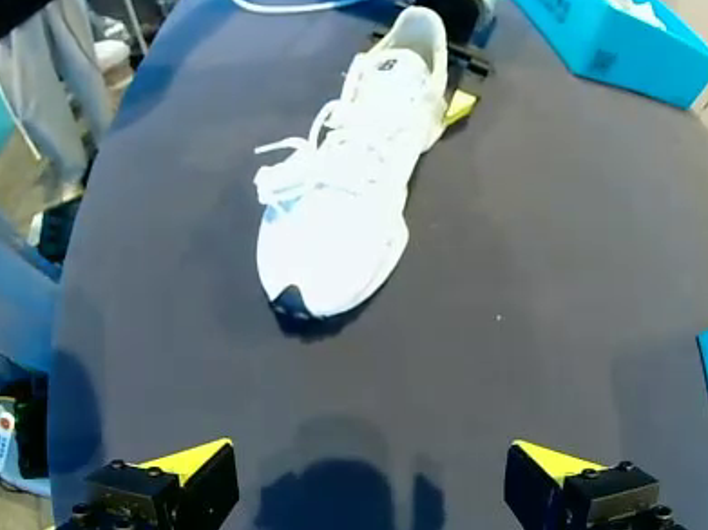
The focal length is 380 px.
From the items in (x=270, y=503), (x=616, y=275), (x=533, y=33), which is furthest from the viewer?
(x=533, y=33)

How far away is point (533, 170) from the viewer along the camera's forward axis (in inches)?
14.10

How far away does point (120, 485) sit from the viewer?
0.062 metres

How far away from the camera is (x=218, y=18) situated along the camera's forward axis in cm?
50.9

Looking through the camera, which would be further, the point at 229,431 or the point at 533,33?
the point at 533,33

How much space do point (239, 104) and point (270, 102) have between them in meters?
0.036

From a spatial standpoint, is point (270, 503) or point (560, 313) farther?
point (560, 313)

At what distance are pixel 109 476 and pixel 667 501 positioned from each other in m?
0.405

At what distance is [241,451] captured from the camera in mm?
239

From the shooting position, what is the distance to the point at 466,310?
11.37 inches

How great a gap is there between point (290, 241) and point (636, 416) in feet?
1.056

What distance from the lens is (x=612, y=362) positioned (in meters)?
0.268

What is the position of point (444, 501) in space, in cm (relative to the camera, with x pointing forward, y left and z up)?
(22.4, -6.3, -16.5)

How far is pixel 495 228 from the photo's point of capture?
0.324 m

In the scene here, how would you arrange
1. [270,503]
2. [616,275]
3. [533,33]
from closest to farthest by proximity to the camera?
[270,503], [616,275], [533,33]

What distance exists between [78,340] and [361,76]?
0.330 meters

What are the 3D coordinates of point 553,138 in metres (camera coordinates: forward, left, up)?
(0.385, -0.228, 0.154)

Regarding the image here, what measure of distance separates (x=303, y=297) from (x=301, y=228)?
0.045m

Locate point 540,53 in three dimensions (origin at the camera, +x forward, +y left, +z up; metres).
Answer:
(0.478, -0.281, 0.342)

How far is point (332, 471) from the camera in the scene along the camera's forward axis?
0.234 m

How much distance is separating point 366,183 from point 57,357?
310mm

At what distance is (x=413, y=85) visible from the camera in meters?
0.277

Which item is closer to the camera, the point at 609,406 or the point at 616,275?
the point at 609,406
